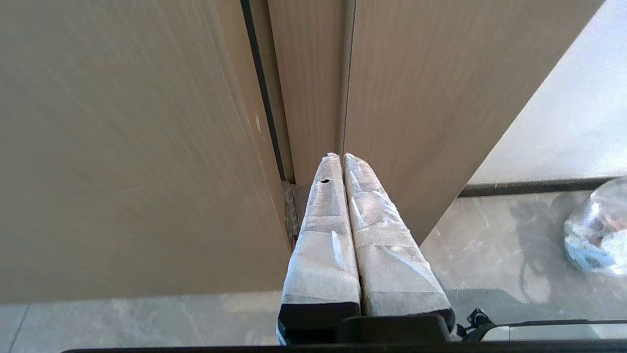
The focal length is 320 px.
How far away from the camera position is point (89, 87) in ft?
0.638

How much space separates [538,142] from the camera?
25.34 inches

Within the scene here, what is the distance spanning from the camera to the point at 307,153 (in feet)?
1.256

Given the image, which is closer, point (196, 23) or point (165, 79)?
point (196, 23)

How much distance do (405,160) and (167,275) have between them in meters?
0.441

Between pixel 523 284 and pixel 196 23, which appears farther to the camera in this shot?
pixel 523 284

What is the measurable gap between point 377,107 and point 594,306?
71.2 cm

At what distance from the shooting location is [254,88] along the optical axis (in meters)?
0.247

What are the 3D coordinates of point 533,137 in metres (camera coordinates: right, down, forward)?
(0.432, -0.088, 0.626)

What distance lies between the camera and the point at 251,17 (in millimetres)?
226

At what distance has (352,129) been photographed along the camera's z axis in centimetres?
32.3

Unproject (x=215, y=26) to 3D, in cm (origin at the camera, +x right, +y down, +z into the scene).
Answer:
(-5.1, -8.1, 16.5)

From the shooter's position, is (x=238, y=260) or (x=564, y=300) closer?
(x=238, y=260)

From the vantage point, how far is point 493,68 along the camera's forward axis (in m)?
0.263

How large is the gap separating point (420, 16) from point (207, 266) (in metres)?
0.458

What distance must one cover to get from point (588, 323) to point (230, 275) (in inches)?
21.11

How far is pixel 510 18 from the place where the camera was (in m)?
0.224

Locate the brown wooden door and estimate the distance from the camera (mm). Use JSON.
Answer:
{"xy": [122, 147], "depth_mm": 245}
